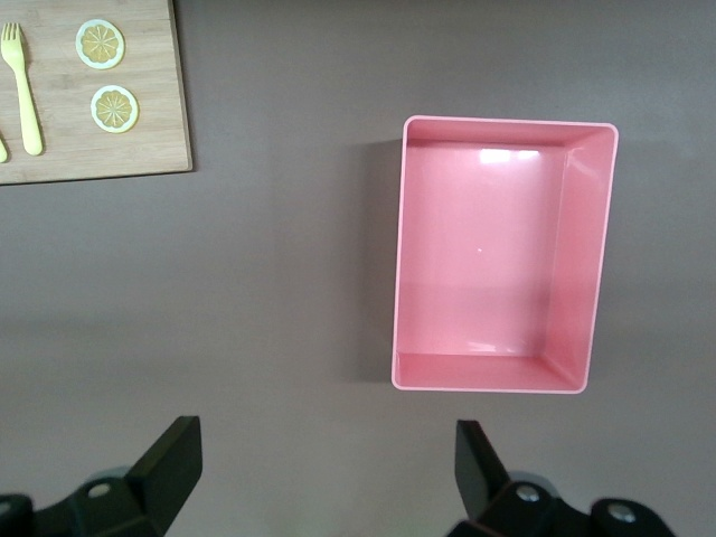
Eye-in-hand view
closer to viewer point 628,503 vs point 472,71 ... point 628,503
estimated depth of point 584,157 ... 542 mm
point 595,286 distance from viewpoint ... 514 mm
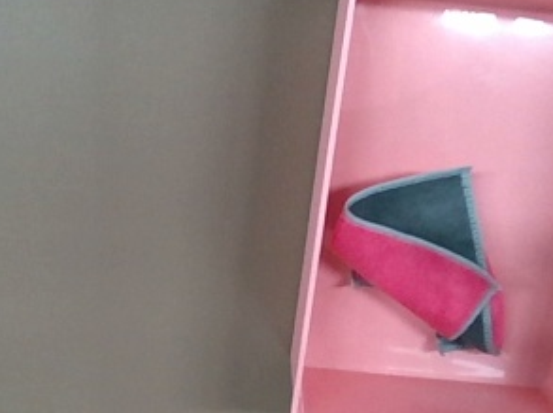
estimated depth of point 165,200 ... 572 mm
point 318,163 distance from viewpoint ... 571 mm
